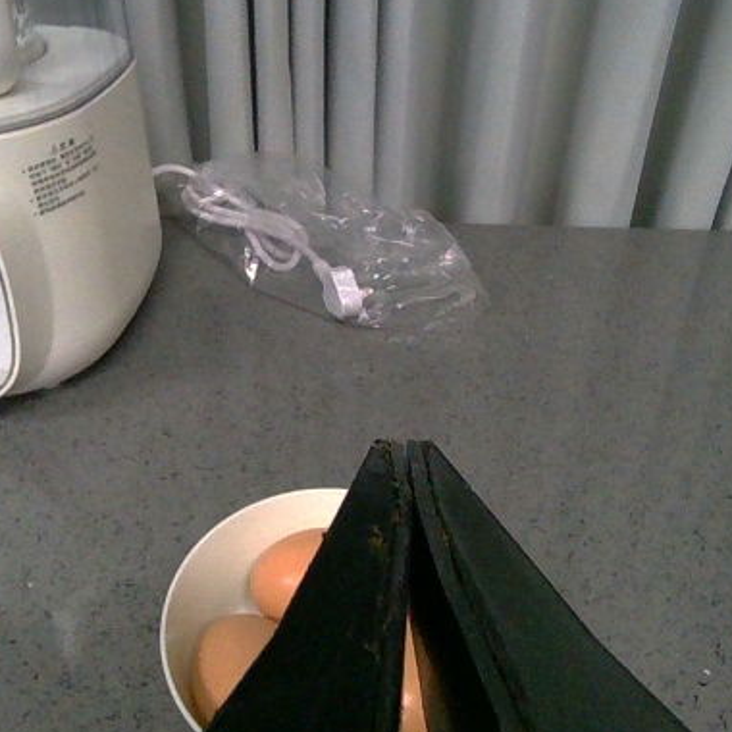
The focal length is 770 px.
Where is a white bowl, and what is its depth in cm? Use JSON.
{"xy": [209, 590], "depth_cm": 29.3}
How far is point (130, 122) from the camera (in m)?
0.44
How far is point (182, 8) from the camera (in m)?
0.58
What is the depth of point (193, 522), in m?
0.37
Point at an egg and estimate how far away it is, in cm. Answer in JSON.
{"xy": [234, 638], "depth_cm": 26.8}
